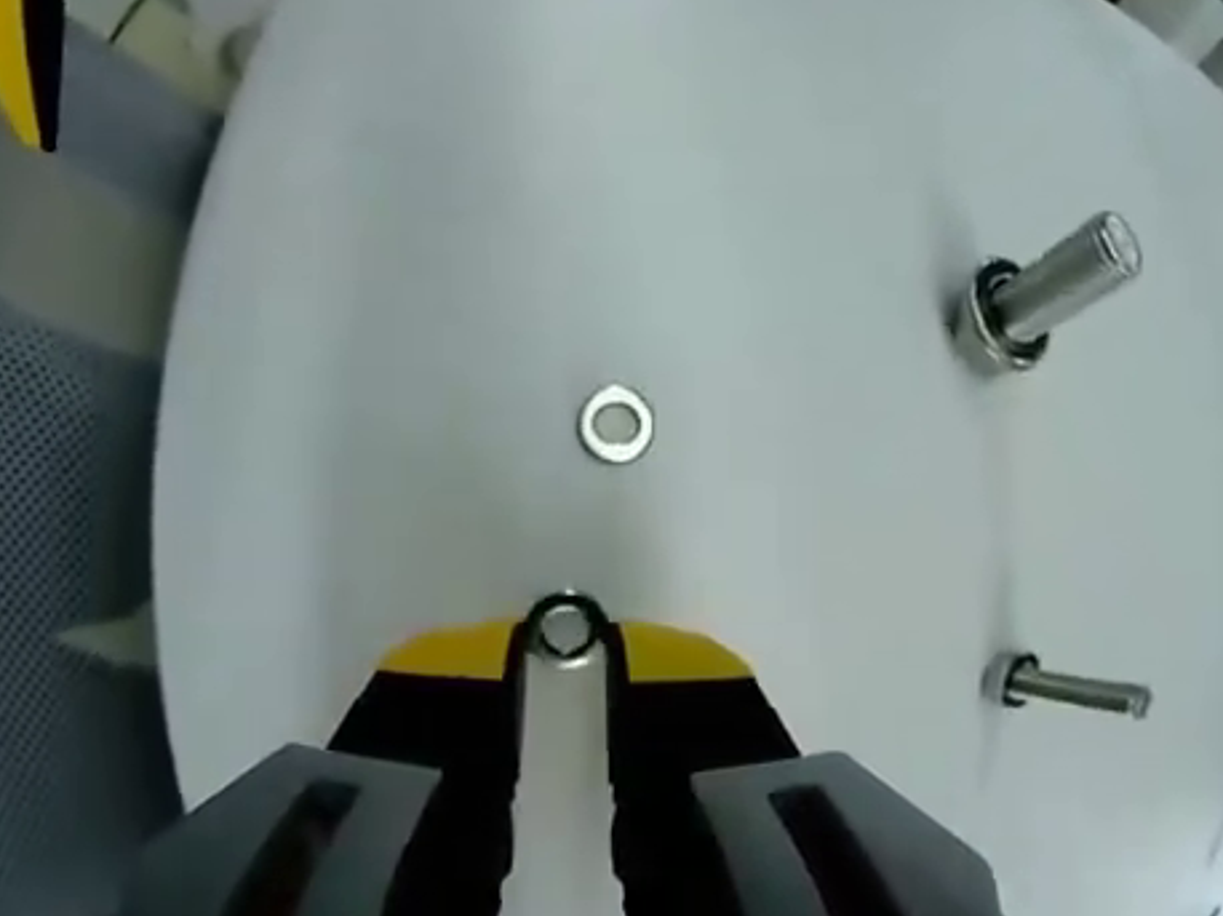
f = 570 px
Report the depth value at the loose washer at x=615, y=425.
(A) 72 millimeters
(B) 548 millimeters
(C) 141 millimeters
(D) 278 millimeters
C
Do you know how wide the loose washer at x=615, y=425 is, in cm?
1.9 centimeters
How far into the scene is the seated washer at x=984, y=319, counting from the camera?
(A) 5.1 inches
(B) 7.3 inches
A
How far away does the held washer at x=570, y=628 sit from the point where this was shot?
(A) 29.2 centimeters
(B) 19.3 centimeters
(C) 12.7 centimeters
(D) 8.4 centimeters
C
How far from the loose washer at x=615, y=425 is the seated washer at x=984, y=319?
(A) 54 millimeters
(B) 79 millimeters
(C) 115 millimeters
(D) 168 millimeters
C
